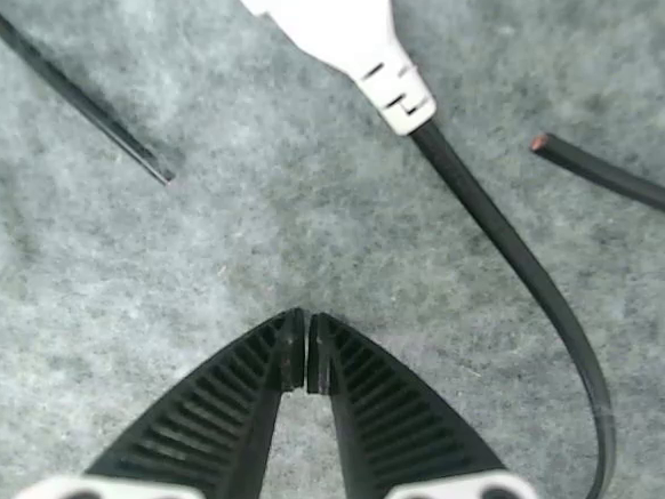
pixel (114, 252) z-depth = 11.7cm
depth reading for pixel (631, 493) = 14.0cm
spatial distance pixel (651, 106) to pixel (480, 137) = 3.4cm
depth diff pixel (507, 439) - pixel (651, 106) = 3.3cm
